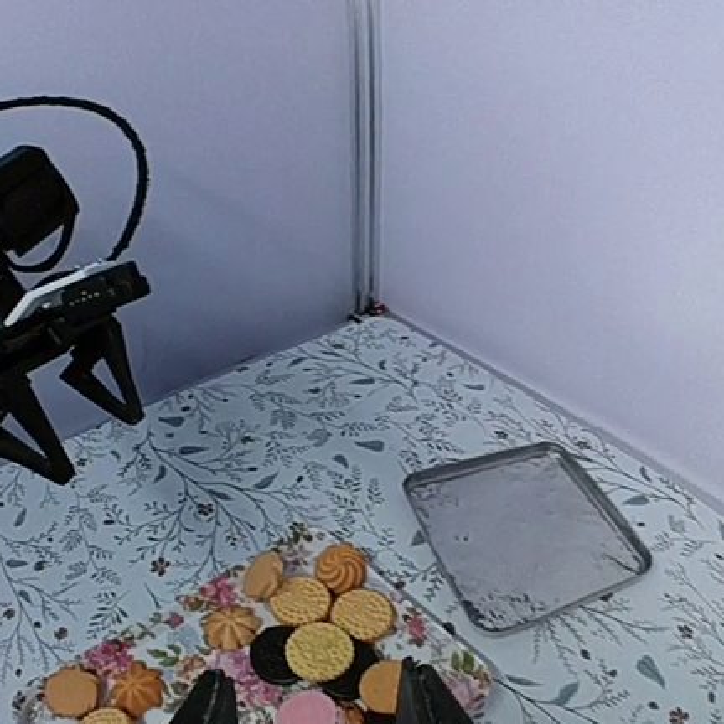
Question: which direction does the golden cookie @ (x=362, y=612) need to go to line up with the gripper, right or left as seen in the picture?
Answer: Left.

Question: Work out the camera-relative left/right, up/down and forward/back move that takes the floral tray @ (x=168, y=641) to the spot where the golden cookie @ (x=362, y=612) is. Report lengths in metres.
Answer: 0.148 m to the right / 0.025 m up / 0.005 m forward.

